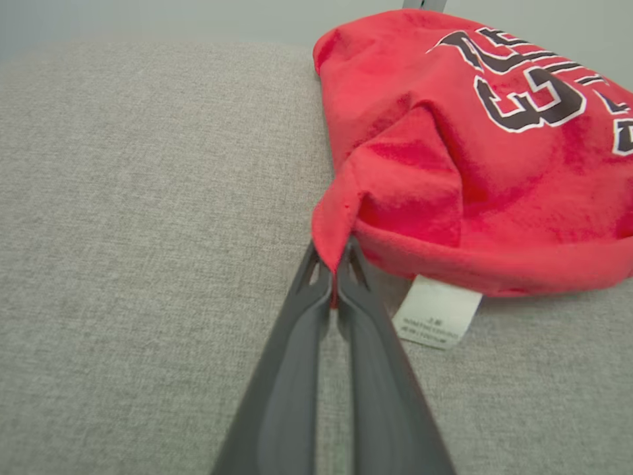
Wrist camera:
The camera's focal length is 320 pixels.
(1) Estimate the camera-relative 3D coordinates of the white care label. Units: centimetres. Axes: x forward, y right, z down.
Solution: [12.2, 4.3, 3.2]
